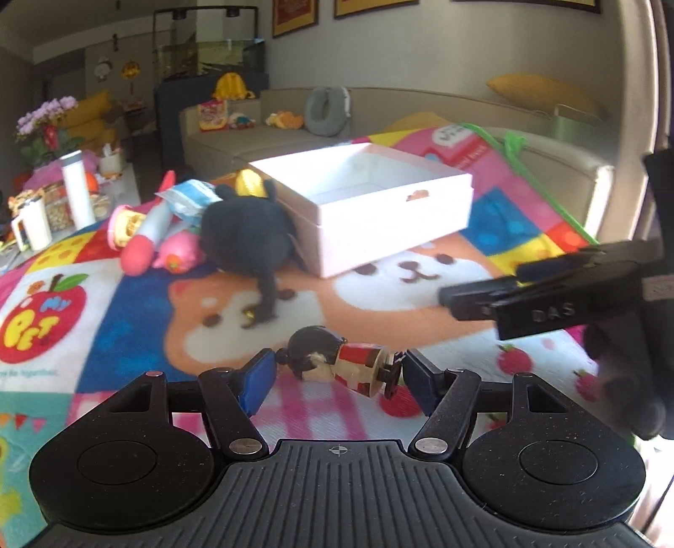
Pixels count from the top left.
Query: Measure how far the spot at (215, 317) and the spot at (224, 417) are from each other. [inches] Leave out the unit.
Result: 6.9
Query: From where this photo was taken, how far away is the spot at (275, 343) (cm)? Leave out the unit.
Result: 21.2
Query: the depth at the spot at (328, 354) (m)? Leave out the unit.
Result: 0.137
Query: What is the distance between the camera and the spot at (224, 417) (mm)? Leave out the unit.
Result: 71
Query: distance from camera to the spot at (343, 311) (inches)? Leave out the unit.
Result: 9.6
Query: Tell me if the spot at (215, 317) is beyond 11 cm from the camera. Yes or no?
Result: yes
